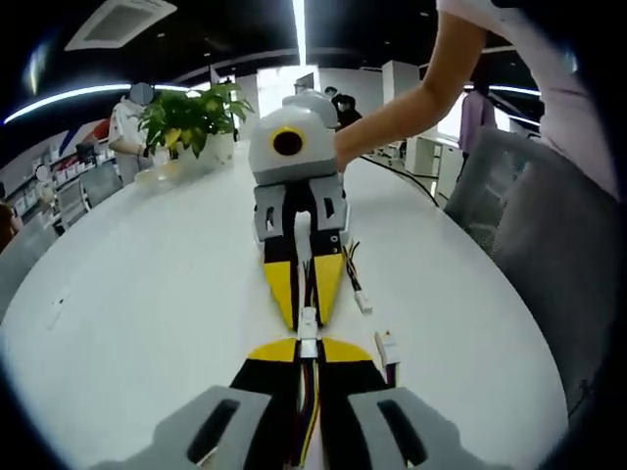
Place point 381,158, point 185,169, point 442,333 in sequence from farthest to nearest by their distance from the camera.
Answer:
point 381,158, point 185,169, point 442,333

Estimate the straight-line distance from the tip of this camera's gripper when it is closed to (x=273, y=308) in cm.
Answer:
3.7

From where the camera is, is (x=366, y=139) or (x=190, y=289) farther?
(x=366, y=139)

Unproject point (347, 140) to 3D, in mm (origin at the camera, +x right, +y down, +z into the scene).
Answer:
(50, -143, 257)

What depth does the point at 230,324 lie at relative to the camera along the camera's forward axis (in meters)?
0.14

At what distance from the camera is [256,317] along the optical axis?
0.14m

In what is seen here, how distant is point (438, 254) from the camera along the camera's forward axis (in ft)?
0.64

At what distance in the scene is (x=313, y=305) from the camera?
0.488 feet

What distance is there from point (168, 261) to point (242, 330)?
0.470ft

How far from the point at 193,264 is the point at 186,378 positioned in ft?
0.42

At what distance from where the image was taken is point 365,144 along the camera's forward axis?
0.865ft

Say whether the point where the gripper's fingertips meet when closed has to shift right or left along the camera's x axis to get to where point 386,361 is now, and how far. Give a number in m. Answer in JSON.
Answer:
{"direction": "right", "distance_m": 0.049}

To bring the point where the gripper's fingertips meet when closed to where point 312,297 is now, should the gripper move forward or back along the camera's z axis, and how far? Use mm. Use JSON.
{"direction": "forward", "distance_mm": 29}

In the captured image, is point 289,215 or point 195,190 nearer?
point 289,215

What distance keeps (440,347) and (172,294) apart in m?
0.23

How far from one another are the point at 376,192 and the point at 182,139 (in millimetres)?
515

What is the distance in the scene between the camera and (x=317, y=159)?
0.16m

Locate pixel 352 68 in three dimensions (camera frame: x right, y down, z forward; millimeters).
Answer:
(1151, -4933, 4144)

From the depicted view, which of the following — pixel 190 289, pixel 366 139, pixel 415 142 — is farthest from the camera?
pixel 415 142

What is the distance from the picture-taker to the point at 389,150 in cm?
439.3

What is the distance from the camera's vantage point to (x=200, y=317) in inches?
5.54

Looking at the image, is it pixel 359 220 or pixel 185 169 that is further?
pixel 185 169

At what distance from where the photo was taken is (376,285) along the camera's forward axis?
166 millimetres

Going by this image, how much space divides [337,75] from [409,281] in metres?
6.29

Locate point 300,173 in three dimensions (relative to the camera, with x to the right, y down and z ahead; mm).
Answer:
(-10, -63, 177)

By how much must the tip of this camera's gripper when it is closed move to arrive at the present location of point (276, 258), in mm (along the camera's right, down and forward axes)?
(-22, -40, 24)

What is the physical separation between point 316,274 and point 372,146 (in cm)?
22.6
